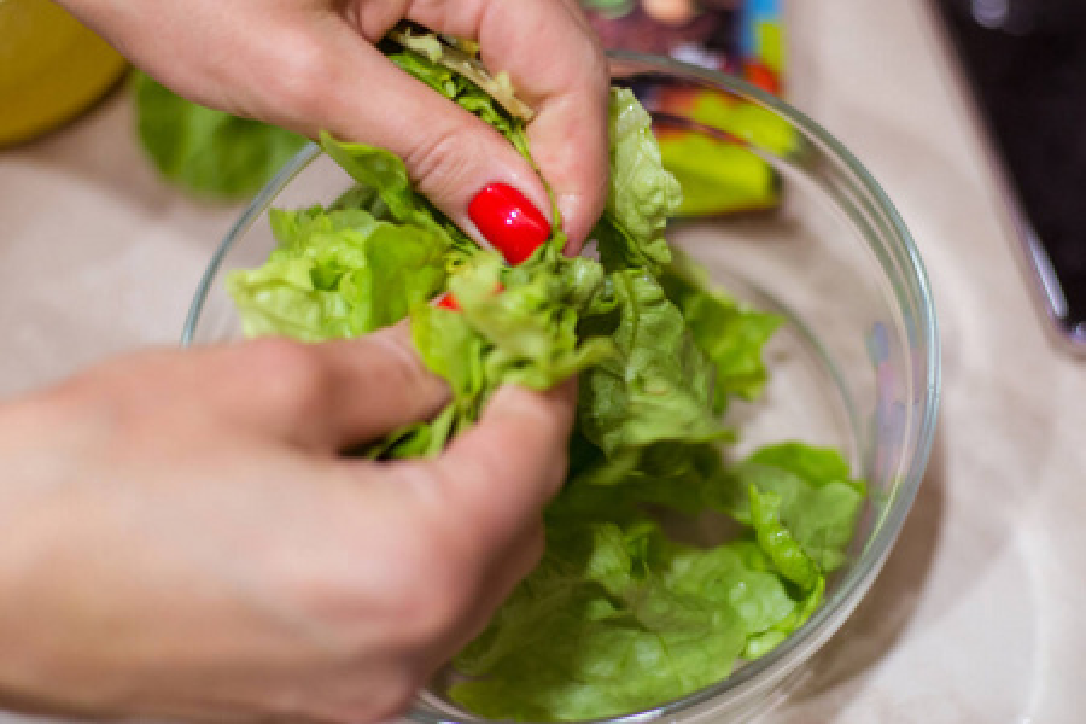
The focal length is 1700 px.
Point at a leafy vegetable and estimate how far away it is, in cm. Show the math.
Pixel: (208, 143)
Endpoints: (136, 114), (278, 170)
Size in the image = √((278 - 136)² + (170 - 114)²) = 153 px
True size ≈ 8.0 cm
Distance from the camera = focal length · true size / size in the image = 1700 · 8.0 / 153 = 88.9 cm
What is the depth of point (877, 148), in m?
0.891
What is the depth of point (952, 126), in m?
0.891
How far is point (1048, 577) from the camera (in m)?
0.783
